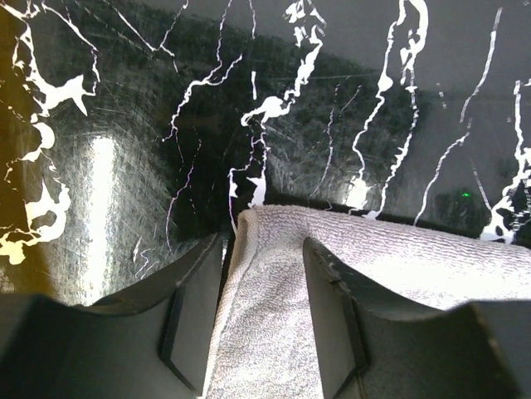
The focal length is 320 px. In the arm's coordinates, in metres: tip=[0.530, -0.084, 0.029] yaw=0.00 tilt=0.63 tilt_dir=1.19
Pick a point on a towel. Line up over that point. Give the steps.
Towel: pixel (262, 357)
Where the gripper would land: (260, 241)
Gap right in the image ≈ 0.002 m
Gap up in the image ≈ -0.069 m
Image right, in the arm's axes = (cos(yaw), sin(yaw)) = (cos(0.00), sin(0.00)) = (1.000, 0.000)
Image up, in the arm's axes = (-sin(yaw), cos(yaw)) = (0.000, 1.000)
Move = gap right × image right + gap up × image up = 0.002 × (1.000, 0.000) + (-0.069) × (0.000, 1.000) = (0.002, -0.069) m
Goal = tip + move = (0.530, -0.084) + (0.002, -0.069) = (0.532, -0.153) m
Length of the move = √(0.002² + (-0.069)²) = 0.069 m
Lined up to begin with (within 0.02 m)? 0.069 ≥ 0.02, so no
